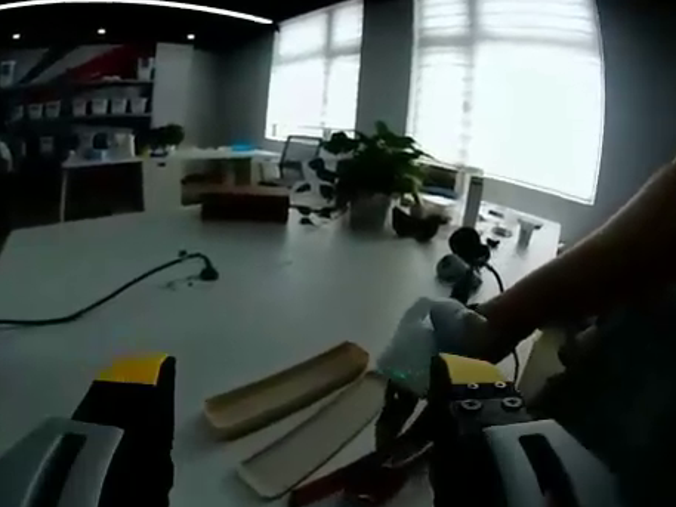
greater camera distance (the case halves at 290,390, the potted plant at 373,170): the potted plant
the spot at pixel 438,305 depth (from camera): 201 mm
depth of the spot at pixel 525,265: 884 mm
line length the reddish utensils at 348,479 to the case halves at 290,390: 145 mm
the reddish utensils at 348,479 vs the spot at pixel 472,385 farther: the reddish utensils at 348,479
